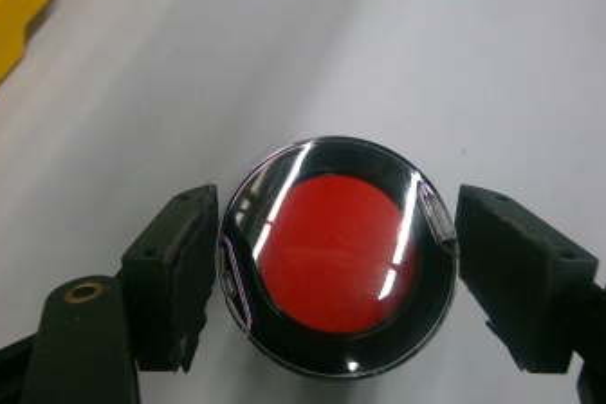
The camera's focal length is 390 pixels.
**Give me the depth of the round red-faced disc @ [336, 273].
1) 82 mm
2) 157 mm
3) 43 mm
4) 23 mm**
1

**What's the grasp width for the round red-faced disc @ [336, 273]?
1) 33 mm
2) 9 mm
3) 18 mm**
1

